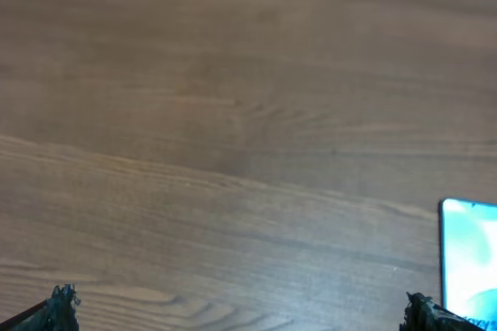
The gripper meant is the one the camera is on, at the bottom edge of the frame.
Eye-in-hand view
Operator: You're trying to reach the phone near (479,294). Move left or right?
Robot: Easy: right.
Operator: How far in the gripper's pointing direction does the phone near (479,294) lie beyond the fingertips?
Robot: Around 227 mm to go.
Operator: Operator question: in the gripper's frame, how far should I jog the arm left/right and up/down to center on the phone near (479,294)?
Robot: It's 265 mm to the right and 200 mm down in the gripper's frame.
